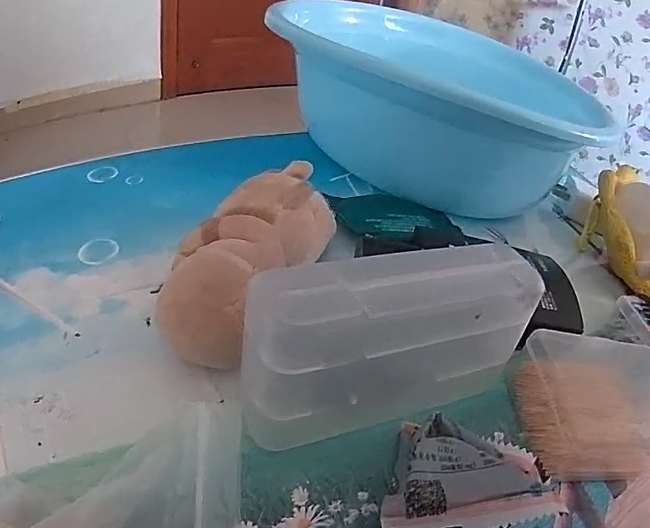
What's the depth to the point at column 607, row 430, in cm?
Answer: 19.1 centimetres
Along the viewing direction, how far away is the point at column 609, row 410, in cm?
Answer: 19.9 centimetres
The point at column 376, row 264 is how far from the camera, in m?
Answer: 0.167 metres
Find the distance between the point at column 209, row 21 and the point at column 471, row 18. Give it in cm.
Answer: 92.6 centimetres
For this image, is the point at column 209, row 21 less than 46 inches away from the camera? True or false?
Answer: False
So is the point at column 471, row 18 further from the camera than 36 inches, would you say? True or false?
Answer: True
